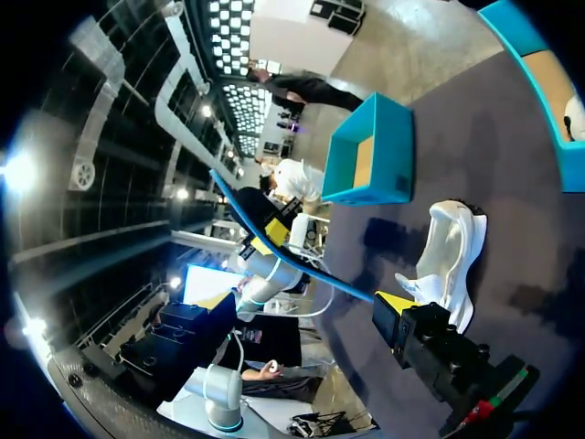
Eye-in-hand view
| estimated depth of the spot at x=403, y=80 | 1.5 meters |
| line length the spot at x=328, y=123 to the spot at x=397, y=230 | 4.2 meters |
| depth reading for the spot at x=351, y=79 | 3.1 meters |
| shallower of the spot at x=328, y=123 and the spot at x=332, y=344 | the spot at x=332, y=344 |
